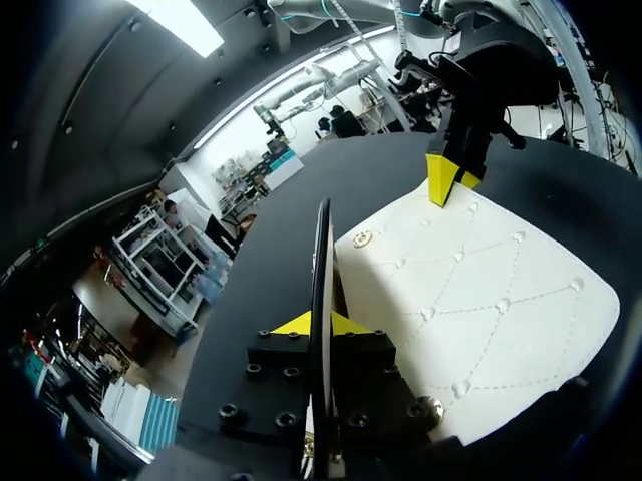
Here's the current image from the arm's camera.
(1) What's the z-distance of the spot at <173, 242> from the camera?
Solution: Depth: 3.48 m.
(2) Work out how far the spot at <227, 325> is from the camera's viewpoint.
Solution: About 0.34 m.
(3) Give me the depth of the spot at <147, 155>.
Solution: Estimated at 3.94 m.
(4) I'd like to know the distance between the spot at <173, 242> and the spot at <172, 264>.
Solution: roughly 0.65 m
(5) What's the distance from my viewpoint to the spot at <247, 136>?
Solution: I'd estimate 5.18 m.
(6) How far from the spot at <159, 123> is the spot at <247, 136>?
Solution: Estimated: 2.56 m.
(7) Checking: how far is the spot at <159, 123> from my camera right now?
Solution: Around 3.62 m.
